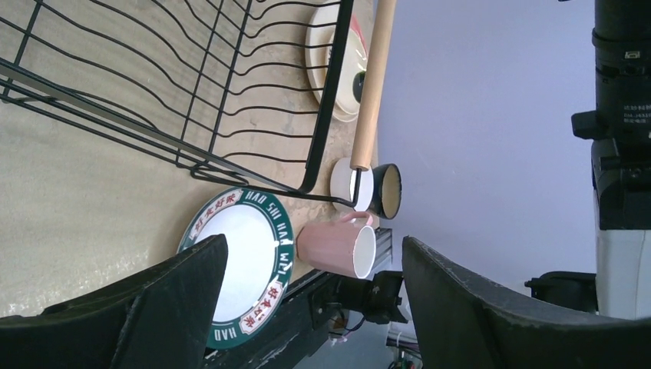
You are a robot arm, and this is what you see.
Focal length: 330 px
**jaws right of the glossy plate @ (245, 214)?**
Yes

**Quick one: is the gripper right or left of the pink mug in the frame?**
Left

